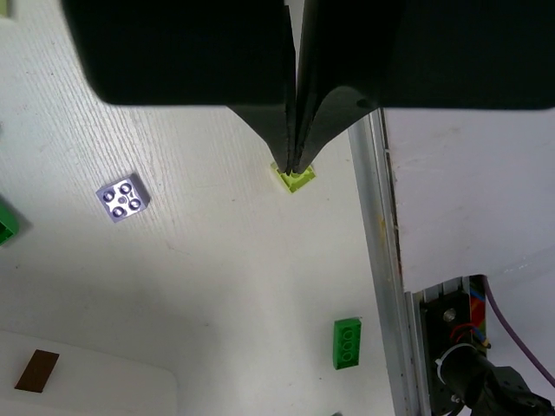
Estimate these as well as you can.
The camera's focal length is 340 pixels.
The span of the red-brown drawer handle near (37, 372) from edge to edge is 21mm.
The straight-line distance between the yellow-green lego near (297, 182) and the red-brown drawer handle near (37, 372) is 282mm.
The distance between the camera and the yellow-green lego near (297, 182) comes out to 338mm.
